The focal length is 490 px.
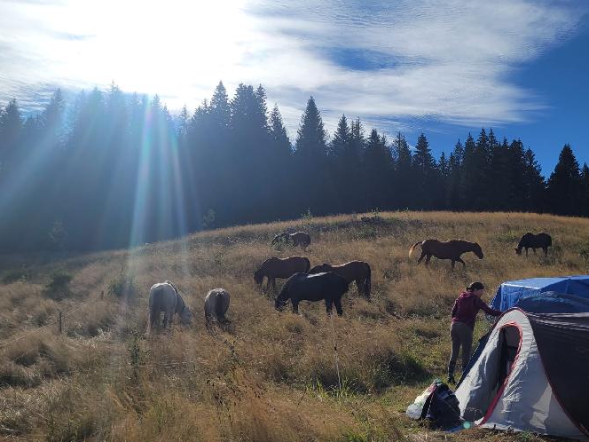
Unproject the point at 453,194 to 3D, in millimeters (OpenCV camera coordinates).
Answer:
(20824, -3408, 63447)

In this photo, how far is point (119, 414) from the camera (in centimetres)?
547

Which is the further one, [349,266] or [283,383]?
[349,266]

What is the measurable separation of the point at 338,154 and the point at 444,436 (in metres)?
60.0

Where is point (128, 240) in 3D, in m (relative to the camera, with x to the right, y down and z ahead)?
(-16.06, 1.94, 46.97)

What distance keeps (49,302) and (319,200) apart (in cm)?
4044

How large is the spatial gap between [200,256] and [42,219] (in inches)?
1133

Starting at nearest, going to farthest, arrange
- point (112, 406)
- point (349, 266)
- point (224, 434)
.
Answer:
point (224, 434)
point (112, 406)
point (349, 266)

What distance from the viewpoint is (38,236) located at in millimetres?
46964

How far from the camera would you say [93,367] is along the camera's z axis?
29.1ft

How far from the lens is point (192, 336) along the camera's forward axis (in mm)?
10147

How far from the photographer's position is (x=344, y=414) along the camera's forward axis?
18.0 ft

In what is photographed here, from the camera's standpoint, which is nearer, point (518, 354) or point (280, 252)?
point (518, 354)

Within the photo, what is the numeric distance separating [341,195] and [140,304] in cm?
4295

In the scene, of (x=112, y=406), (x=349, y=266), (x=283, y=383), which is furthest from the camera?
(x=349, y=266)

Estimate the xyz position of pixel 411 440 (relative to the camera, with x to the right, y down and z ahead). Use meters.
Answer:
(1.29, 2.42, 5.31)

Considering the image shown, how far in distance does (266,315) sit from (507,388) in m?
8.12

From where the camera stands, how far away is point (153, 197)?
51849 millimetres

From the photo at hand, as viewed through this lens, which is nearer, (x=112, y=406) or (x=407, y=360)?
(x=112, y=406)

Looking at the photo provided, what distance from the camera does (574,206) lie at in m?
60.3

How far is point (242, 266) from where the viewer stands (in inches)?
901

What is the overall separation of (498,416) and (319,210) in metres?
50.7

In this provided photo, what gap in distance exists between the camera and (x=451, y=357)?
898 centimetres
